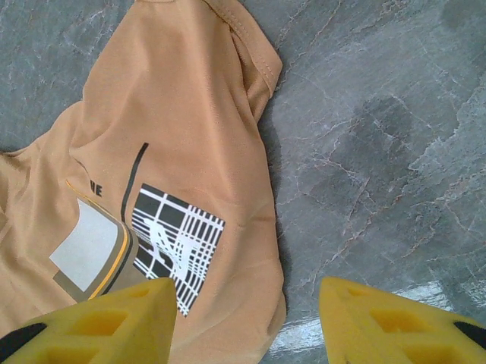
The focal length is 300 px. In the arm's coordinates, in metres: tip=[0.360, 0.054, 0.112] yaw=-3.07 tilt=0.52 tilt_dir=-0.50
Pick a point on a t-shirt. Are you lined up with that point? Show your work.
T-shirt: pixel (144, 186)
Spot straight below the gripper: (315, 213)
Error right in the picture ≈ -0.093 m
Error up in the picture ≈ 0.016 m
Picture right, in the arm's axes = (cos(yaw), sin(yaw)) = (cos(-3.07), sin(-3.07)) = (-0.997, -0.072)
Picture up, in the arm's axes = (-sin(yaw), cos(yaw)) = (0.072, -0.997)
Move = error right * picture right + error up * picture up = -0.093 * (-0.997, -0.072) + 0.016 * (0.072, -0.997) = (0.094, -0.009) m
Goal = tip + move = (0.360, 0.054) + (0.094, -0.009) = (0.454, 0.045) m
Distance to move = sqrt(0.094^2 + (-0.009)^2) = 0.094 m
Lined up (within 0.02 m)? 0.094 >= 0.02, so no
